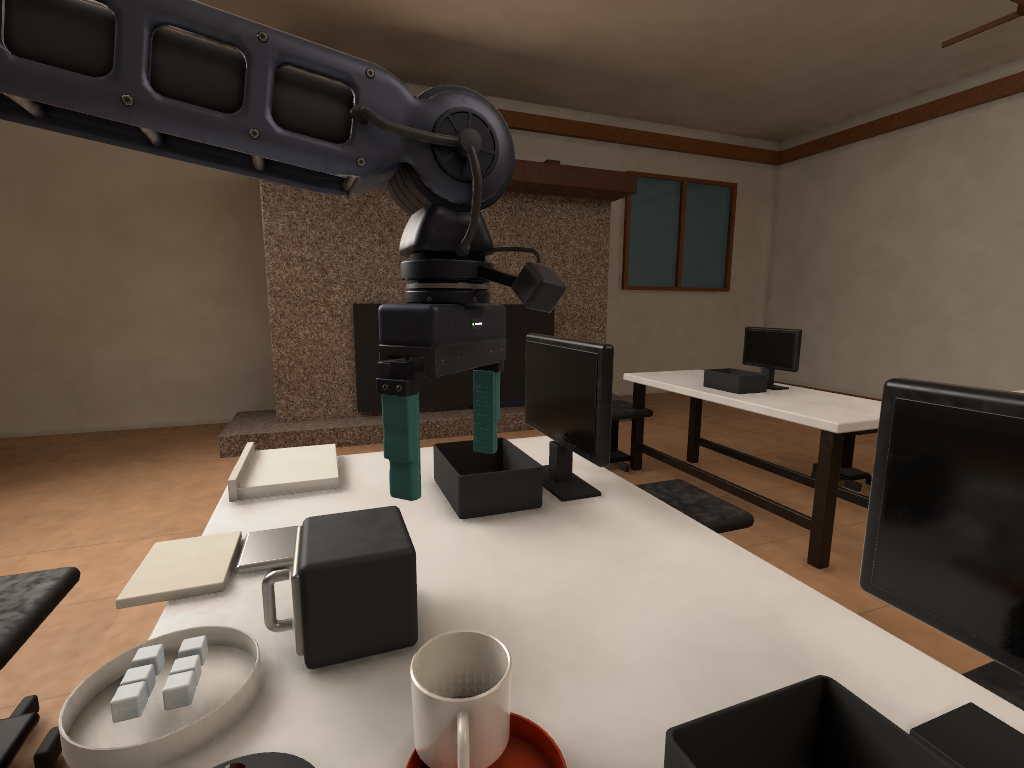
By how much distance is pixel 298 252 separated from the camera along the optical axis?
14.243 feet

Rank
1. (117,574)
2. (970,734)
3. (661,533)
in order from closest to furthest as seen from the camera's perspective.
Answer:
1. (970,734)
2. (661,533)
3. (117,574)

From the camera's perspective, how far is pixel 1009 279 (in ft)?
16.127

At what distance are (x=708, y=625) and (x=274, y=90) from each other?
0.887 metres

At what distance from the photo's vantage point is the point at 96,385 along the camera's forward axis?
15.720 ft

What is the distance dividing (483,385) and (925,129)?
7423 millimetres

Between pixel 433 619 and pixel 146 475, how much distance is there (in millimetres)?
3806

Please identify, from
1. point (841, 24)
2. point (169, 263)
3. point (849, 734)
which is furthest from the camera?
point (169, 263)

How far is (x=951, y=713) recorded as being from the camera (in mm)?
618

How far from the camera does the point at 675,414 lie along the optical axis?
5.767 meters

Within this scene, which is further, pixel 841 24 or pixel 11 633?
pixel 841 24

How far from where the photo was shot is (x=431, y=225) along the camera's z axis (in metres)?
0.333

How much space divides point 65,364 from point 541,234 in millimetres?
4722

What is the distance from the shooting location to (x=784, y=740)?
0.536m

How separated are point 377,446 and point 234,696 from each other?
389.4 cm

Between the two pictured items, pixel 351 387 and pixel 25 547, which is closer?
pixel 25 547

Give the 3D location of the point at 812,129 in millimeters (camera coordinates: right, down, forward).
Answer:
(4051, -3431, 6710)

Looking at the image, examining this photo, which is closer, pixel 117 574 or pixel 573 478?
pixel 573 478

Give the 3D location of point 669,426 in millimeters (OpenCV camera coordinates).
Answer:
(1644, 444, 5195)

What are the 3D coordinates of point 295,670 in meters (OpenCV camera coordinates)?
(-0.305, 0.403, 0.700)

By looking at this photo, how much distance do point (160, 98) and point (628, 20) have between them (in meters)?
4.994

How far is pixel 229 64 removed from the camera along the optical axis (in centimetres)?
28.1

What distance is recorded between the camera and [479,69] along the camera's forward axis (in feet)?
16.566
